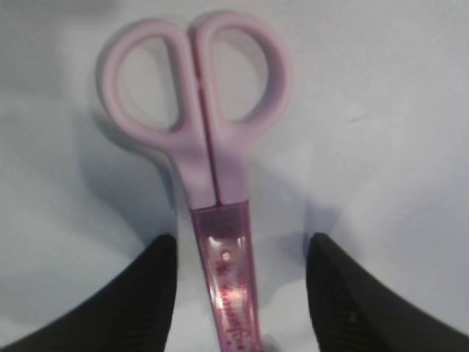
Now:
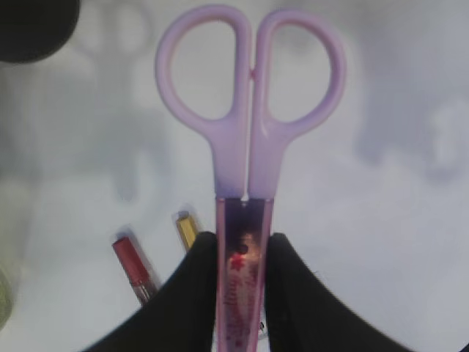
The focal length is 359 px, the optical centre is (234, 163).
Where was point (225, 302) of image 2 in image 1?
moved
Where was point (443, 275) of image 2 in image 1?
out of view
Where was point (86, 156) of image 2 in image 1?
[30, 287]
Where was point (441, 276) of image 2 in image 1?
out of view
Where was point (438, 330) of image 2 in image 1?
out of view
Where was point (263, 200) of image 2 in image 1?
moved
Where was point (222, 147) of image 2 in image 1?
moved
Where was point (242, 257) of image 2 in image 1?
moved
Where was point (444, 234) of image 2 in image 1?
out of view
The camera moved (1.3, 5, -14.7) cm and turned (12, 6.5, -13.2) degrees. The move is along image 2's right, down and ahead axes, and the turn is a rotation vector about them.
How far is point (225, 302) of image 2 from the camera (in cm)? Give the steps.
In image 1: it moved, so can't triangulate
Estimated depth ≈ 11.8 cm
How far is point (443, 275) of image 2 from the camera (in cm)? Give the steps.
In image 1: out of view, so can't triangulate
Estimated depth ≈ 29.8 cm
